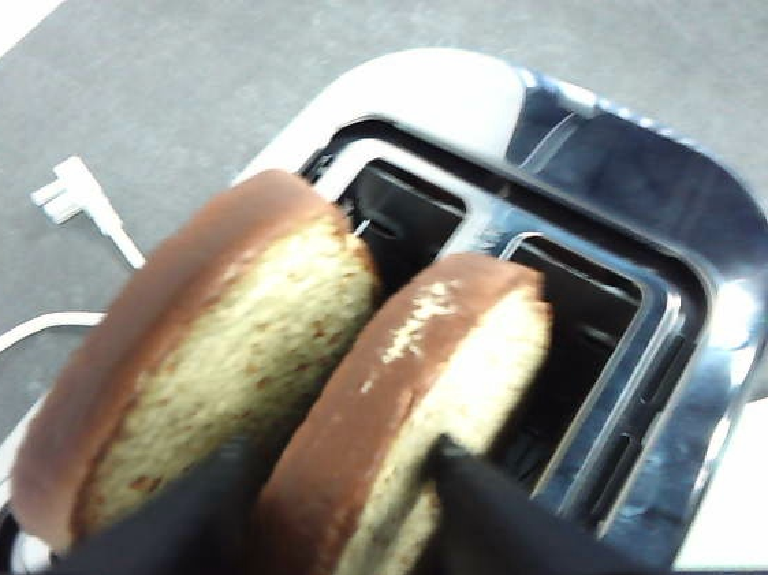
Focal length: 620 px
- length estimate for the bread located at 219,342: 4 inches
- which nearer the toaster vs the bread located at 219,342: The bread
